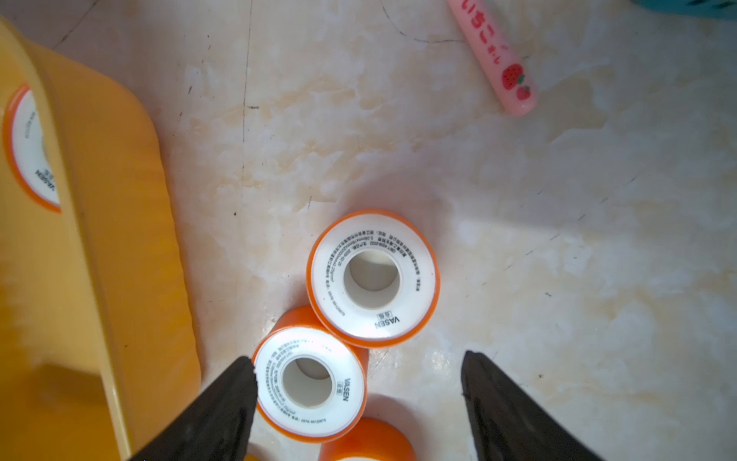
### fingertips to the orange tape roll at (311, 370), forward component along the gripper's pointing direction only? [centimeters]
5.3 cm.

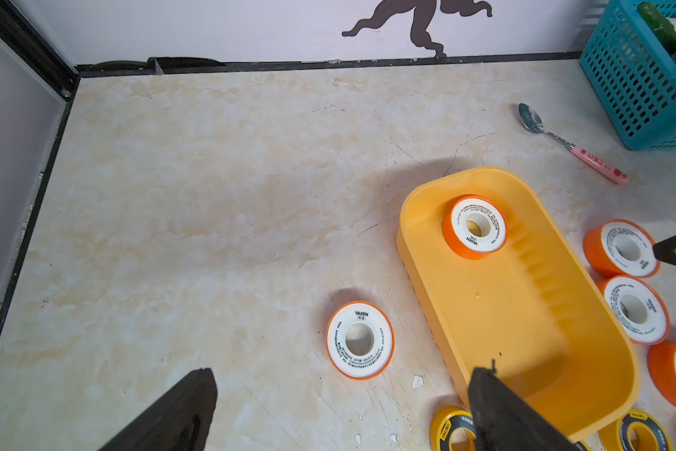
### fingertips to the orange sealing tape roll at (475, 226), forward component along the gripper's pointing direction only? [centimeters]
25.0 cm.

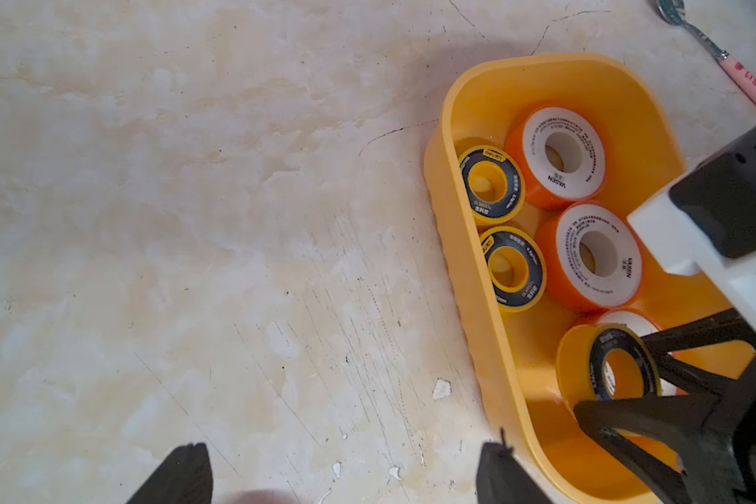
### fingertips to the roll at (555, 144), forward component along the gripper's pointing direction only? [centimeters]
25.7 cm.

